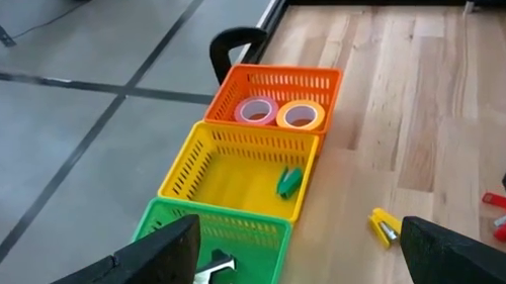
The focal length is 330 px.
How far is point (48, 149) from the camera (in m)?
1.817
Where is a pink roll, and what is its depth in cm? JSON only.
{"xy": [254, 110], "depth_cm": 45.0}
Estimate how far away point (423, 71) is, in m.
0.470
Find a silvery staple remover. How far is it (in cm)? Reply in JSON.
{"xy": [203, 279], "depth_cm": 32.6}
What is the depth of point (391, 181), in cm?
37.7
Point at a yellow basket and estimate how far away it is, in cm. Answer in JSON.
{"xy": [212, 156], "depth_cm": 42.8}
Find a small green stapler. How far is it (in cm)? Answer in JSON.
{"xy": [290, 181], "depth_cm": 37.7}
